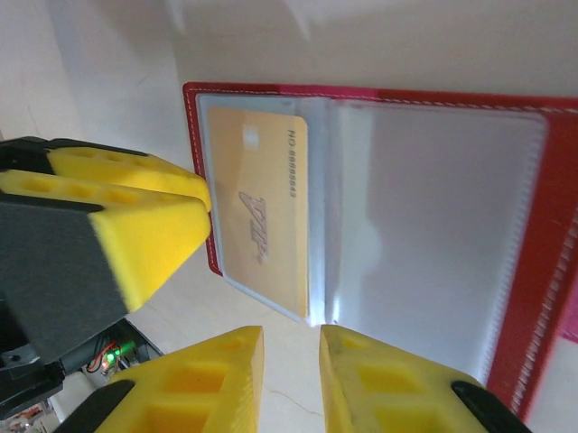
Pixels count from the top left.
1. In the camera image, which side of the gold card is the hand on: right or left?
right
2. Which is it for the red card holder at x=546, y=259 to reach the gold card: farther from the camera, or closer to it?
farther
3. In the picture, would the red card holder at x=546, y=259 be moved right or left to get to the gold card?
left
